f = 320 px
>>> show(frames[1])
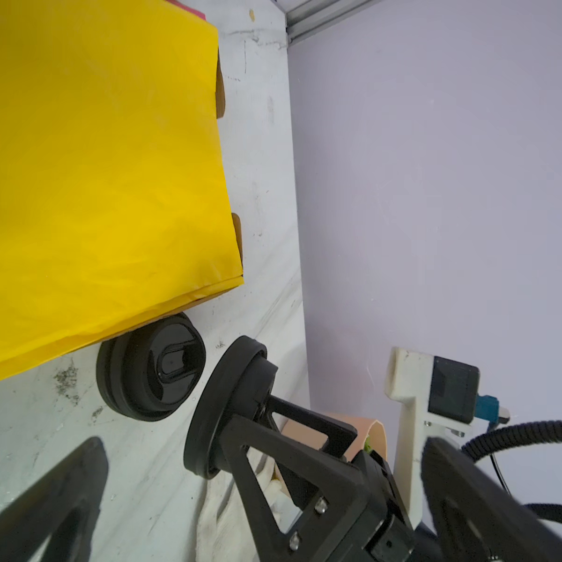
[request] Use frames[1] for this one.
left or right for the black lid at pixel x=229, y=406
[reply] left
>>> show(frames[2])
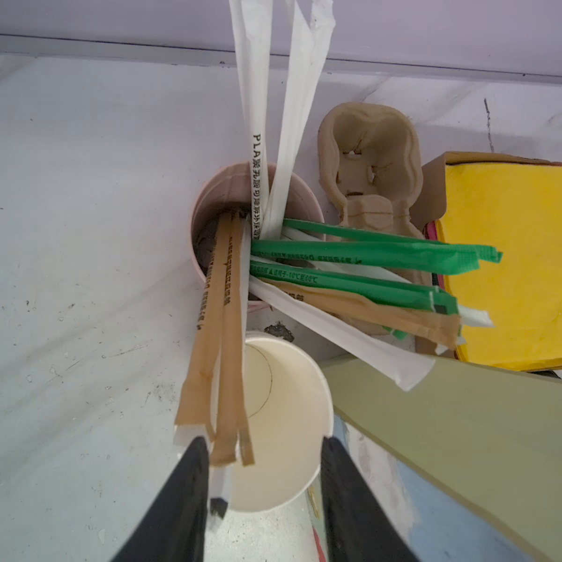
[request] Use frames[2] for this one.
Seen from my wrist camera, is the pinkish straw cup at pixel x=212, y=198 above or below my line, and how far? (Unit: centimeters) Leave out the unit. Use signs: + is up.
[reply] +3.1
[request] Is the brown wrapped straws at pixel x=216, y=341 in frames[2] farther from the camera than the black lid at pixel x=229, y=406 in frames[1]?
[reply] nope
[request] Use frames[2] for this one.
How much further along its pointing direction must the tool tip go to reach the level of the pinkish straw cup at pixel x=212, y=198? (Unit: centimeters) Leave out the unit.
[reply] 17.2
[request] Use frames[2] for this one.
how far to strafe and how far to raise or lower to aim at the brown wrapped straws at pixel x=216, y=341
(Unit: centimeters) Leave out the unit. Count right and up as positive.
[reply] [-2.1, +0.2]
